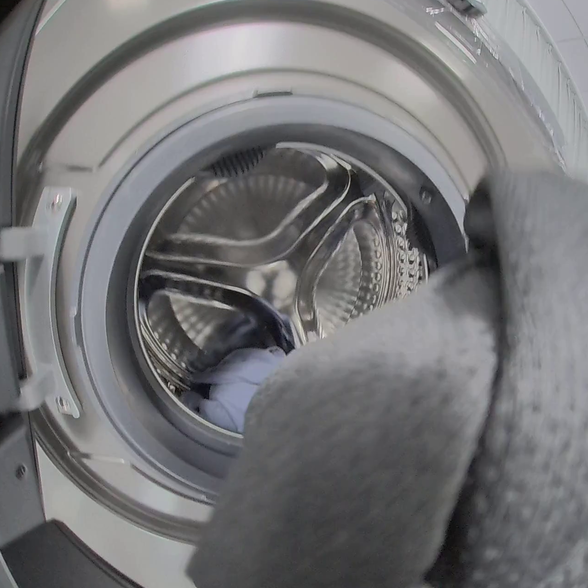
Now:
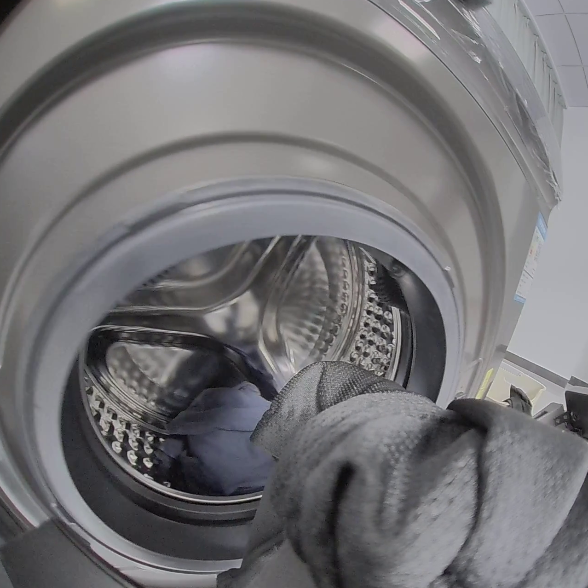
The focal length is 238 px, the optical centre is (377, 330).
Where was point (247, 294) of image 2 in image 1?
[287, 264]
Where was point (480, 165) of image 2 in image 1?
[491, 126]
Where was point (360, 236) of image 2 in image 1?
[399, 146]
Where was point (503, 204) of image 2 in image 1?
[515, 164]
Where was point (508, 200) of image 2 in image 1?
[519, 162]
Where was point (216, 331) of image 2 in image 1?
[254, 292]
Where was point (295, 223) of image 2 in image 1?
[355, 123]
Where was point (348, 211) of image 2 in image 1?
[390, 127]
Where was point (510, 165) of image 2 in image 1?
[519, 134]
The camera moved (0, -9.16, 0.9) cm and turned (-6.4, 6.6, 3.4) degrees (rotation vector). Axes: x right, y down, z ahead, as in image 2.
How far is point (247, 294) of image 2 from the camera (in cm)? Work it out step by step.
Same point in image 1: (287, 264)
Lens distortion: too large to triangulate
Depth ≈ 34.5 cm
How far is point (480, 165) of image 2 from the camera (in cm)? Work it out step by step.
Same point in image 1: (491, 126)
Lens distortion: too large to triangulate
Depth ≈ 14.3 cm
